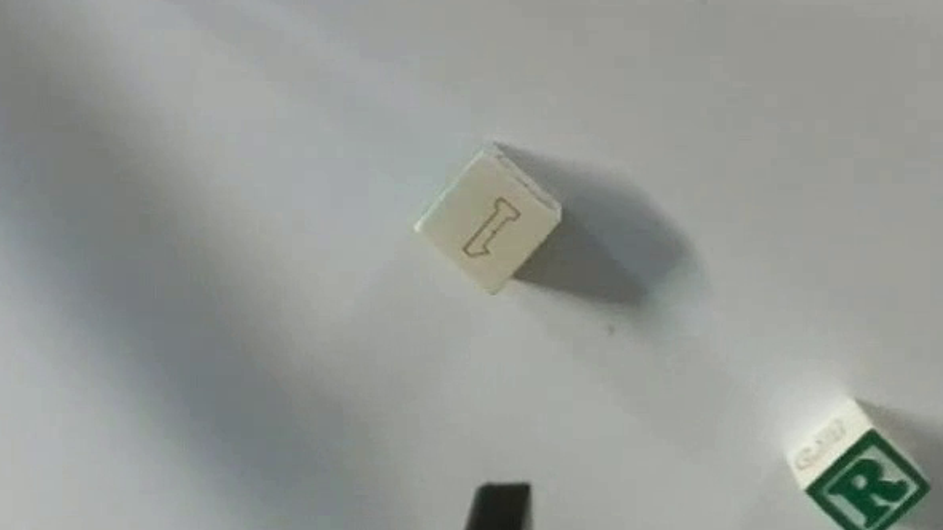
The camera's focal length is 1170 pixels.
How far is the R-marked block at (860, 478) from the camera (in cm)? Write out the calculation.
Actual size ≈ 3.9 cm
Endpoints: (815, 428), (897, 519)
Size in the image = √((897 - 815)² + (519 - 428)²) = 122 px
Depth = focal length · actual size / size in the image = 1170 · 3.9 / 122 = 37.4 cm
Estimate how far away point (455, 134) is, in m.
0.360
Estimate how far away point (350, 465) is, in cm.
39.3
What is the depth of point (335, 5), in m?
0.346
